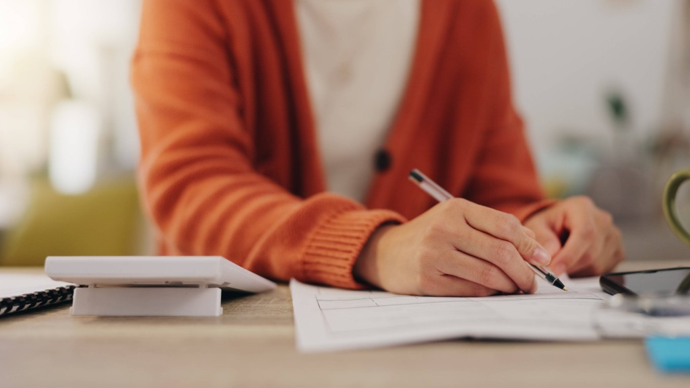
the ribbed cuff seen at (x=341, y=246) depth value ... 63.7 cm.
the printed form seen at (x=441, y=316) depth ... 49.5 cm.
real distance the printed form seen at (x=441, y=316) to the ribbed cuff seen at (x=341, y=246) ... 16.0 cm.
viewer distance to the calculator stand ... 54.4 cm.
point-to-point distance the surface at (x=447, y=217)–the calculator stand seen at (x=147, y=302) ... 22.6 cm.
